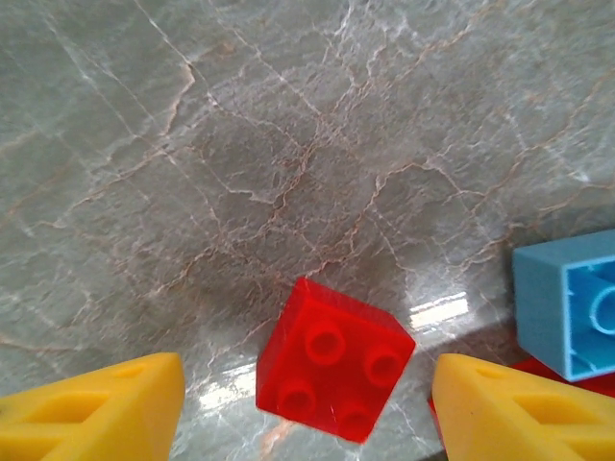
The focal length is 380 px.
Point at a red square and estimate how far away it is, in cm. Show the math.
Pixel: (336, 354)
Endpoints: (305, 424), (358, 302)
Size in pixels = sqrt((358 - 305)^2 + (424 - 302)^2) = 133 px
Real size ≈ 3.4 cm
Distance from the camera = focal length * real size / size in pixels = 380 * 3.4 / 133 = 9.7 cm
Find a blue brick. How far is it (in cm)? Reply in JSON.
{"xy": [564, 278], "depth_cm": 9.1}
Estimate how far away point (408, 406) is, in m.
0.120
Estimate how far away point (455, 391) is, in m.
0.082
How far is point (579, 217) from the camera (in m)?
0.115
